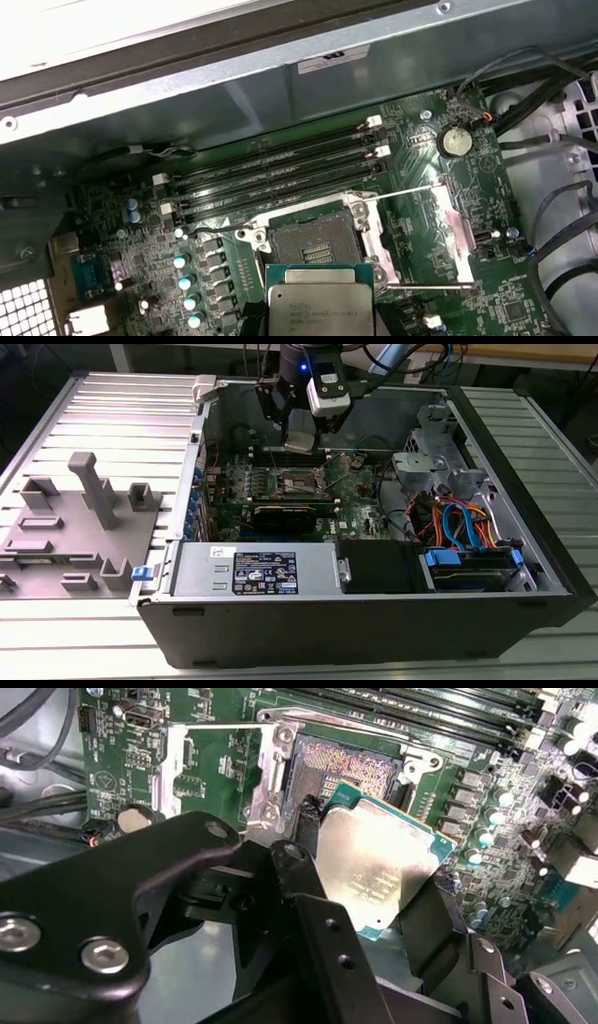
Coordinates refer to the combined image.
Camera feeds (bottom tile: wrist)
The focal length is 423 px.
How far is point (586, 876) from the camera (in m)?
0.241
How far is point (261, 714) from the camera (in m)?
0.219
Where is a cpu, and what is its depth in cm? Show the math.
Location: (372, 867)
Edges: (324, 817), (414, 894)
Span in the image = √((414 - 324)² + (894 - 817)²) = 118 px
Actual span ≈ 4.0 cm
Distance = focal length · actual span / span in the image = 423 · 4.0 / 118 = 14.3 cm
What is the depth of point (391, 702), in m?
0.215
